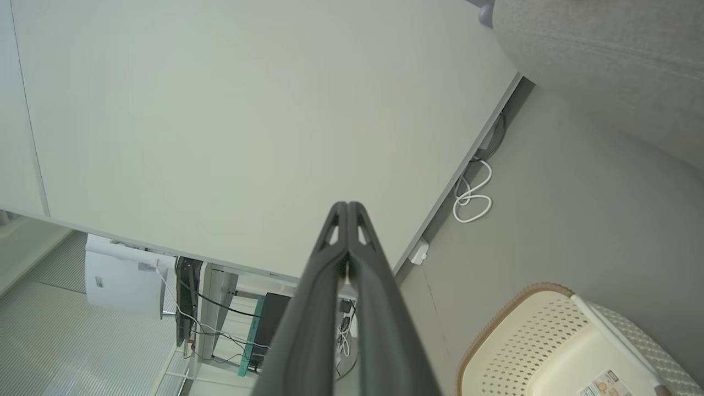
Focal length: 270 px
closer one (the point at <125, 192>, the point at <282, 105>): The point at <282, 105>.
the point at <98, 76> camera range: 23.8 inches.
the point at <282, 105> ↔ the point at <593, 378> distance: 31.3 inches.
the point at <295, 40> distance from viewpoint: 23.3 inches.
